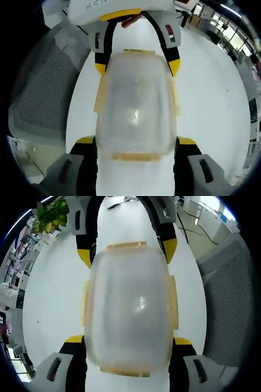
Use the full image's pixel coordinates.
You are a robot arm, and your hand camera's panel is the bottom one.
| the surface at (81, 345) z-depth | 0.07m |
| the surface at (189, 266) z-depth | 0.16m |
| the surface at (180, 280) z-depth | 0.16m |
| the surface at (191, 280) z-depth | 0.16m |
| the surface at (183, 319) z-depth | 0.14m |
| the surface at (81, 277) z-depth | 0.20m |
